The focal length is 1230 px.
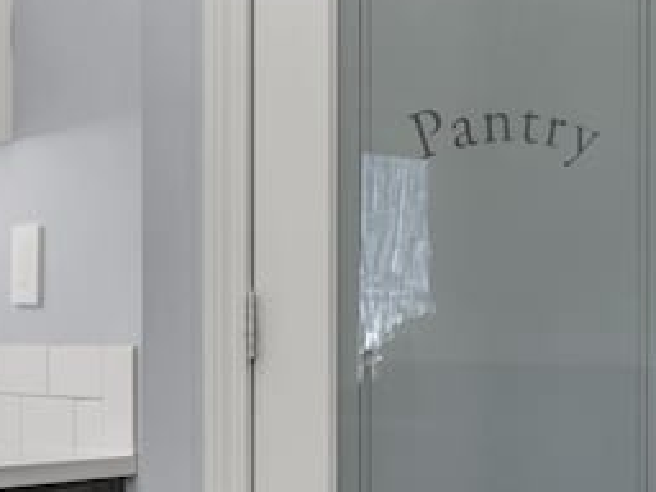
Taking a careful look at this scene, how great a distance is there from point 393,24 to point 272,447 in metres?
0.67

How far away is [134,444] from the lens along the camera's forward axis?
6.45 ft

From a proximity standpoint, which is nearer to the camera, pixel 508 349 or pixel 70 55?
pixel 508 349

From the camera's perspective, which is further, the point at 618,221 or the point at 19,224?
the point at 19,224

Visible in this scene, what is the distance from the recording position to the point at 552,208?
174cm

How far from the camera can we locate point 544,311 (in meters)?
1.74

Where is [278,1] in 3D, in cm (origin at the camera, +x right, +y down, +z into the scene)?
(-7, -38, 195)

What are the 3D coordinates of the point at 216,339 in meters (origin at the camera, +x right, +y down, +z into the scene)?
(-0.17, 0.15, 1.95)

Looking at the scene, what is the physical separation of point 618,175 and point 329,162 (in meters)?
0.45

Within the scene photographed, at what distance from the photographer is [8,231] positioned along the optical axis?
2231mm

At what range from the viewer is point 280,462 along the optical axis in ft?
6.21

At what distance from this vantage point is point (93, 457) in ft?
6.35

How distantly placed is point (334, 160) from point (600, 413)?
22.1 inches

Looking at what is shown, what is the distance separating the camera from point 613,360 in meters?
1.68

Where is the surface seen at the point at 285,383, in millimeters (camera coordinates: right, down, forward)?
(-64, 211, 1898)

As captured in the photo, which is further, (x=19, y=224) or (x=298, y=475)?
(x=19, y=224)

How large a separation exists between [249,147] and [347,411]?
17.3 inches

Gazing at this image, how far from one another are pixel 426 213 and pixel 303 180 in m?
0.21

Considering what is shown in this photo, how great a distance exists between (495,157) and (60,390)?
0.84m

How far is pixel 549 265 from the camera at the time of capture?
5.71 feet

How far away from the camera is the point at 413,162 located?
1.85 m
